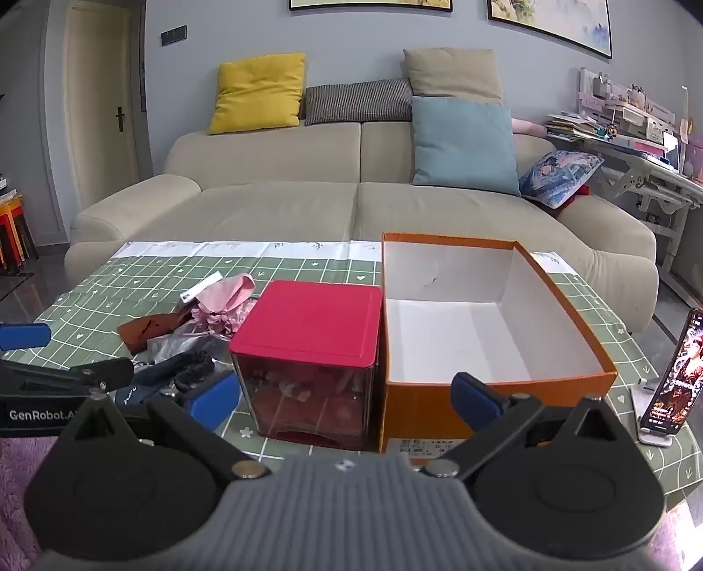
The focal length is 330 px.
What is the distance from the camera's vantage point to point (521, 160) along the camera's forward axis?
117.4 cm

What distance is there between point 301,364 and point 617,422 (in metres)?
0.207

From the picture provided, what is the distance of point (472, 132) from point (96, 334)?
1.336m

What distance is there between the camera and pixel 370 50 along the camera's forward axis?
120.8cm

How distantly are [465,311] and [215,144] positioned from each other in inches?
52.82

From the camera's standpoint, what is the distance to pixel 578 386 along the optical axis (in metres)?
0.212

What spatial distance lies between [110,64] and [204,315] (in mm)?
3125

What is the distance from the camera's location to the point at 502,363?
1.269 feet

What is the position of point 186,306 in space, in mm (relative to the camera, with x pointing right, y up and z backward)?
(-228, -14, -429)

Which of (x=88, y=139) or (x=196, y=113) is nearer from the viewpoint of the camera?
(x=196, y=113)

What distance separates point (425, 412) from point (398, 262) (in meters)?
0.283

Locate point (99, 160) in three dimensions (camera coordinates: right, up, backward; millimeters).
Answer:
(-2132, 1174, -2051)

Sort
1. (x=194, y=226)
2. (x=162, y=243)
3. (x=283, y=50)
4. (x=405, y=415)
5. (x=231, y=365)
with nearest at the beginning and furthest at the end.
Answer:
1. (x=405, y=415)
2. (x=231, y=365)
3. (x=162, y=243)
4. (x=194, y=226)
5. (x=283, y=50)

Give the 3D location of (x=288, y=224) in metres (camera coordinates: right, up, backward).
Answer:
(-0.152, 0.186, -0.828)

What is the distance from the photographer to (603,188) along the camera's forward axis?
110.6cm

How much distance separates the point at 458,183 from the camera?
1120 mm

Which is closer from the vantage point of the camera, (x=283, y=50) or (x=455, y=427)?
(x=455, y=427)

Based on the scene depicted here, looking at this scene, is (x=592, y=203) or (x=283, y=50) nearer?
(x=592, y=203)

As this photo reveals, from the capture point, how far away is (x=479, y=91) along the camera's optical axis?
116.7cm

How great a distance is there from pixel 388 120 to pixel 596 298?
1.105 m

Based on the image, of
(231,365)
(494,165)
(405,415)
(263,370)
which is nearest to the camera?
(405,415)

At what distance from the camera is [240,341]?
25.3cm

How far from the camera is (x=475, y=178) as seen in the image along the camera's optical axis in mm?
1108
